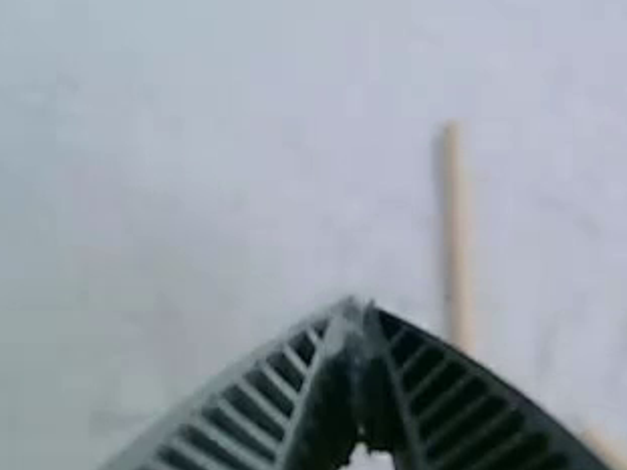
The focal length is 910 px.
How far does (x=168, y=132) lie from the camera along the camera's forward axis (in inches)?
8.41

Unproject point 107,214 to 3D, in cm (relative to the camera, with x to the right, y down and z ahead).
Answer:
(-4.5, -0.5, 20.9)

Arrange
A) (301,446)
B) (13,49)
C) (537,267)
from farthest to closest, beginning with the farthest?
(13,49) → (537,267) → (301,446)

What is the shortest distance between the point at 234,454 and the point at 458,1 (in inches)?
5.82

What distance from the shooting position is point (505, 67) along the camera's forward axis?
0.208 meters

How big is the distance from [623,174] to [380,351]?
0.340 ft

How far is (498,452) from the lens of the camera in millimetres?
96

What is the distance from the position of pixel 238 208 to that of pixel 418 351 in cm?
9.6

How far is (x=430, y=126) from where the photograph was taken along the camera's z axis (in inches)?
8.12

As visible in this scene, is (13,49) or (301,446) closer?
(301,446)

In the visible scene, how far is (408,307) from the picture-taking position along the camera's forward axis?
0.193 metres

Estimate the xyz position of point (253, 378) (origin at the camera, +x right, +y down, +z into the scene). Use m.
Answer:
(-0.007, 0.017, 0.112)

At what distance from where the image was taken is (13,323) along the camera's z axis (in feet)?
0.669

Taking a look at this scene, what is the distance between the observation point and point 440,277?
19.5cm

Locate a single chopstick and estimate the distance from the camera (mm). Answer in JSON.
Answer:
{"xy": [454, 230], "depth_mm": 197}

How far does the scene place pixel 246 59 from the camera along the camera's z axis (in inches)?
8.56

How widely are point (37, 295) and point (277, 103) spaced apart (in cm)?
6.7

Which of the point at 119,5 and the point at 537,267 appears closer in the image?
the point at 537,267
